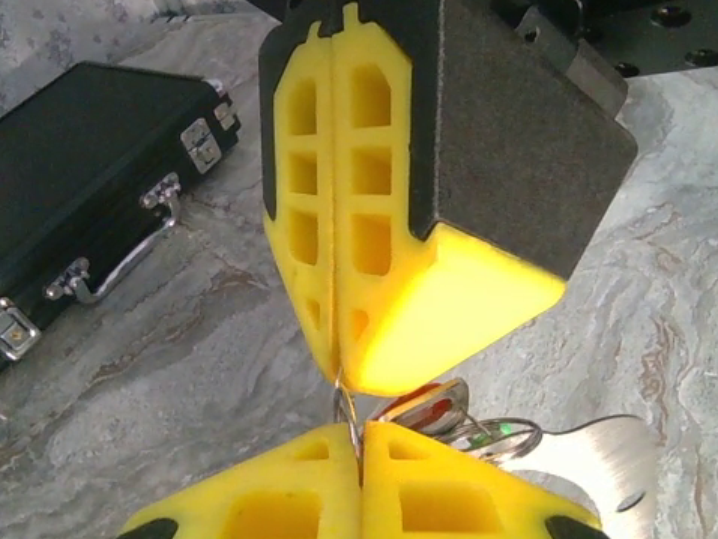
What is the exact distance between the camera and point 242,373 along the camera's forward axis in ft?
1.192

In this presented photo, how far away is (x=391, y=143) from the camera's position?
89 millimetres

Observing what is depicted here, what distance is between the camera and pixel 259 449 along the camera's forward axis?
328 mm

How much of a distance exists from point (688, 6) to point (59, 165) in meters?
0.447

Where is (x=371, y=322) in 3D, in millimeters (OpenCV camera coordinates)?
(2, 9, 98)

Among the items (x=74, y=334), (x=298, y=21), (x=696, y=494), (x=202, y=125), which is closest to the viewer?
(x=298, y=21)

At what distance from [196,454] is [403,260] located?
284 mm

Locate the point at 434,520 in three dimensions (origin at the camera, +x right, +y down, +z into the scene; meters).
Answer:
(0.009, 0.031, 0.074)

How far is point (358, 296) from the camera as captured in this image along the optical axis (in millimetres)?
100

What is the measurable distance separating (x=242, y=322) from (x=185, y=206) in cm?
14.5

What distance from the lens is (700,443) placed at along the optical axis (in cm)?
28.1

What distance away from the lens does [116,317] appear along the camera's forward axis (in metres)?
0.417

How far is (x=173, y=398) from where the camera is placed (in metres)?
0.362

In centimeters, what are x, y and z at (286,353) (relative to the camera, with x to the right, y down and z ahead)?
(-4.5, 5.1, 36.6)

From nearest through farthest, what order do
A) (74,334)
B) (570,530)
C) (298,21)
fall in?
(570,530)
(298,21)
(74,334)

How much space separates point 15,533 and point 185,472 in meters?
0.099

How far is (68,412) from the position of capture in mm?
372

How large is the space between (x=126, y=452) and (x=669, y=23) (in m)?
0.342

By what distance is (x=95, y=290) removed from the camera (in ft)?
1.402

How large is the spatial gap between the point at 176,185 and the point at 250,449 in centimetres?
21.9

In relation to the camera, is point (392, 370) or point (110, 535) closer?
point (392, 370)

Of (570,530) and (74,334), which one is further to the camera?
(74,334)
